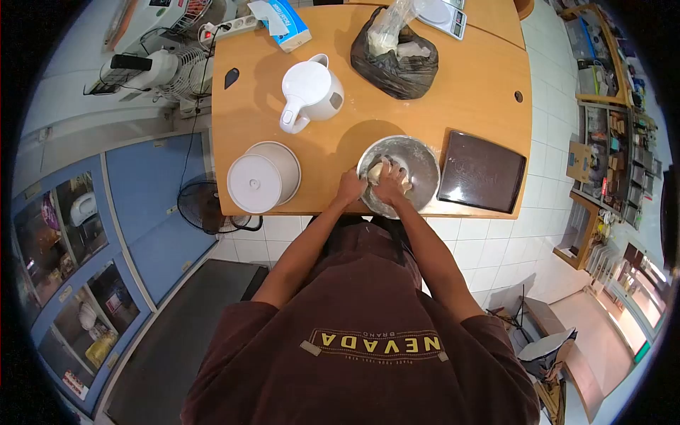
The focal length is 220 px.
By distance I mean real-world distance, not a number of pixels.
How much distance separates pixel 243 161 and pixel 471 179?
73.0cm

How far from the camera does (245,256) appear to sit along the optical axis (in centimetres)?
170.3

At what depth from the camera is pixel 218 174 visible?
2.131 ft

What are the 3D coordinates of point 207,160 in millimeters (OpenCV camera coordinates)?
(-967, -424, 1273)

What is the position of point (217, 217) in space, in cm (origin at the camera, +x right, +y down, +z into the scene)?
(-81.2, -2.2, 122.9)

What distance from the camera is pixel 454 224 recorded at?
147.8 cm

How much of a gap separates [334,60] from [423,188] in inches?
18.95

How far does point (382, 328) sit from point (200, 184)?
127.7 cm

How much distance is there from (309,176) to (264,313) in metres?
0.47

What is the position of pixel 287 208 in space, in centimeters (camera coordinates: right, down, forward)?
(-18.5, -3.9, 68.8)

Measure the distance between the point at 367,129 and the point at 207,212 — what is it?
1115mm

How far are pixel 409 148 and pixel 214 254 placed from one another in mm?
1569

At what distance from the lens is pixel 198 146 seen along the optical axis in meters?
1.23

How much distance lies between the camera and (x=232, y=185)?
549 millimetres

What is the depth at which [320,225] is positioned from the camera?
0.48 meters

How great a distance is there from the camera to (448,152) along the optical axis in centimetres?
62.0

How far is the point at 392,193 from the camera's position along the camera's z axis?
56.2cm

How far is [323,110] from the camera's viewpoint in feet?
1.74
